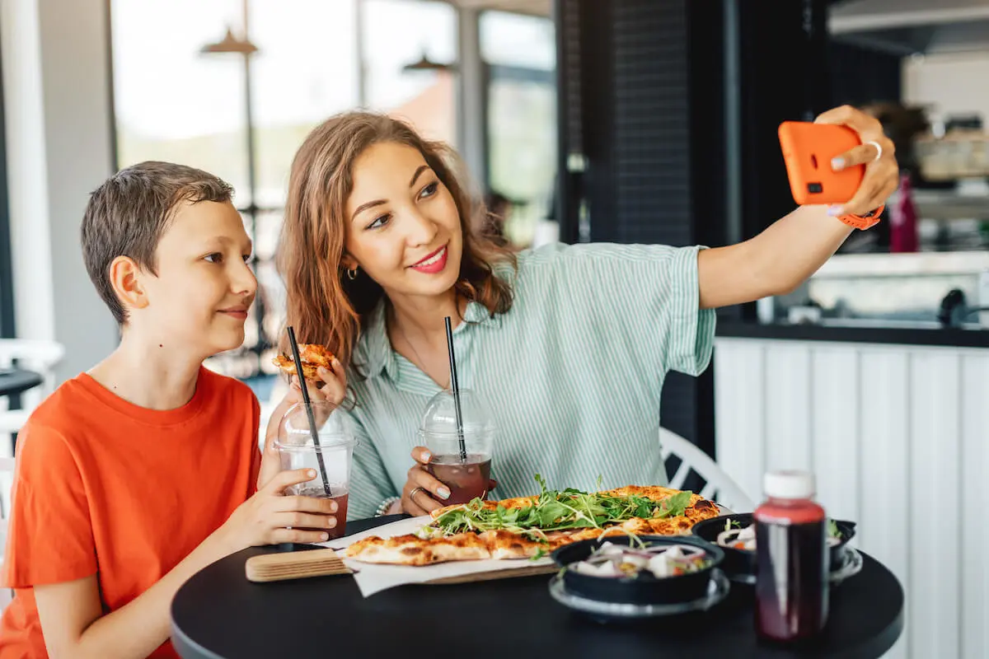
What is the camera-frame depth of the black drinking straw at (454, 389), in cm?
152.6
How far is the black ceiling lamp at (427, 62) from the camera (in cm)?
743.0
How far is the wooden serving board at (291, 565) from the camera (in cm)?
123.5
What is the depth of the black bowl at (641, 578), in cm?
102.1
